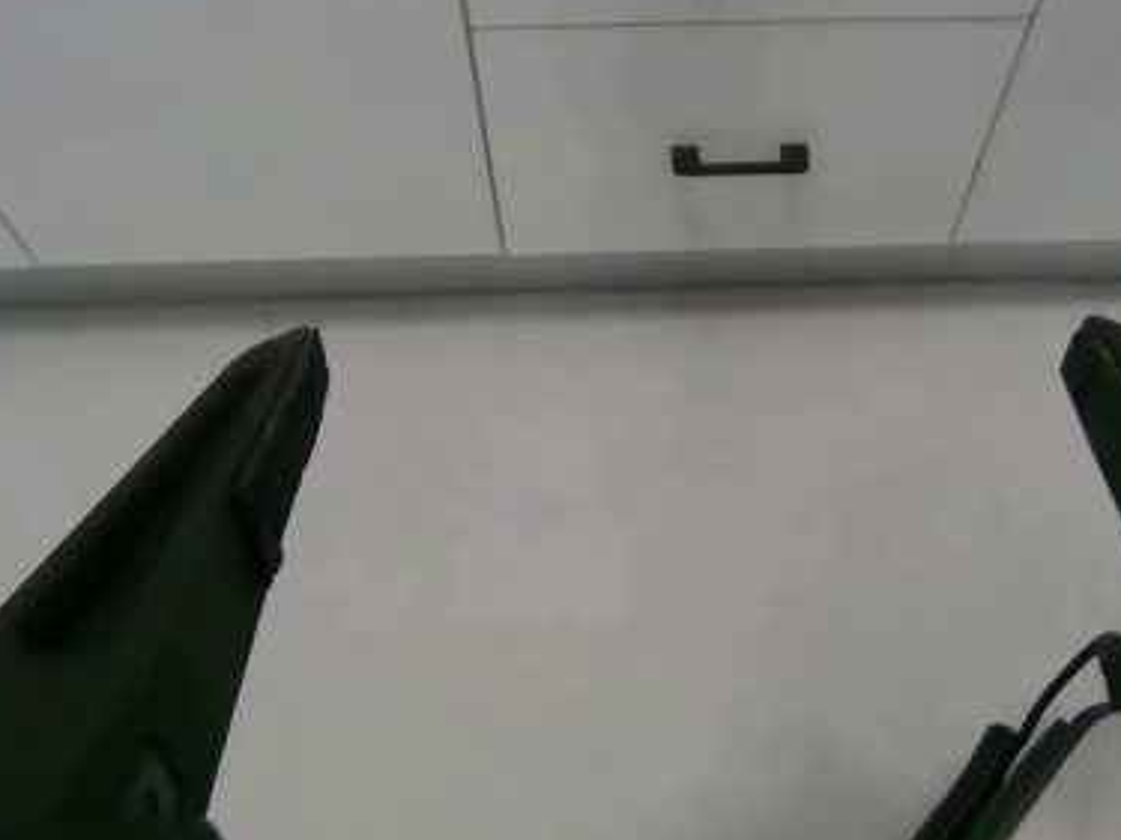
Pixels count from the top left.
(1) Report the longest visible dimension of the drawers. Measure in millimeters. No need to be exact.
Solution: About 343 mm
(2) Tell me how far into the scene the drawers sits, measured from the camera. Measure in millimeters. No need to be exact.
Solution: About 666 mm
